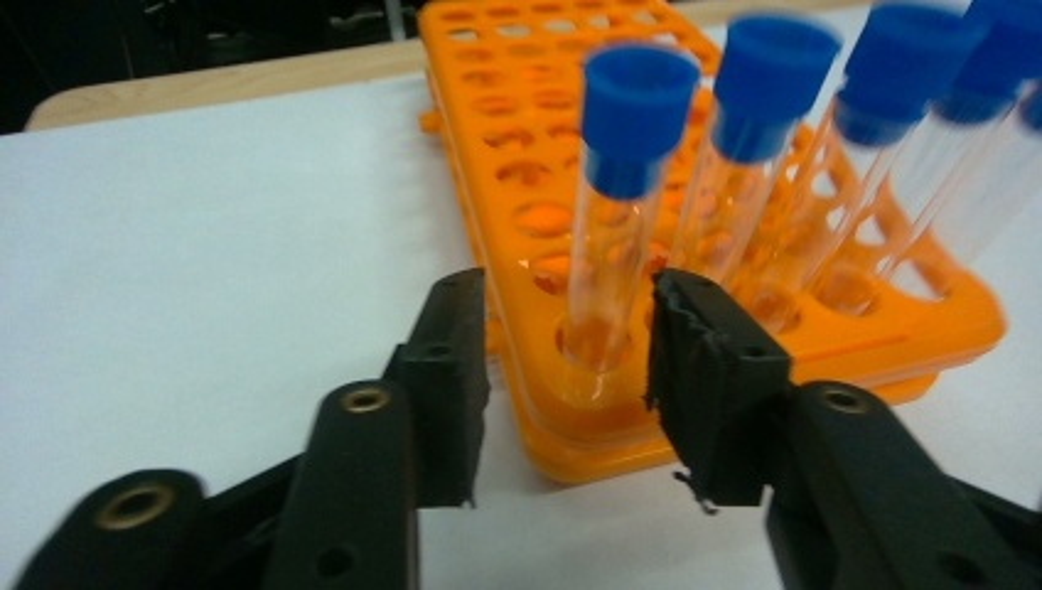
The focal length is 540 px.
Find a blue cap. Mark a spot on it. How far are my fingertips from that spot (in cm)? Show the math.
Where the fingertips would meet: at (566, 331), depth ~ 11.4 cm
Blue cap: at (640, 104), depth ~ 7.1 cm
Ahead = object depth - fingertip depth = 7.1 - 11.4 = -4.3 cm
Right of the fingertips ~ 0.6 cm
Down from the fingertips ~ -3.3 cm
Total distance = sqrt(ahead**2 + right**2 + down**2) = sqrt((-4.3)**2 + 0.6**2 + (-3.3)**2) = 5.5 cm
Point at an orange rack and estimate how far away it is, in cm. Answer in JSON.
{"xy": [831, 345], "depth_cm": 12.6}
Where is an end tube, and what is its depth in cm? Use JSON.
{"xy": [620, 234], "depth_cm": 9.2}
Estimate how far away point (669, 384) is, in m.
0.09
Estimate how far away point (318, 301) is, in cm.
19.9
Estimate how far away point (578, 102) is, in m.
0.20
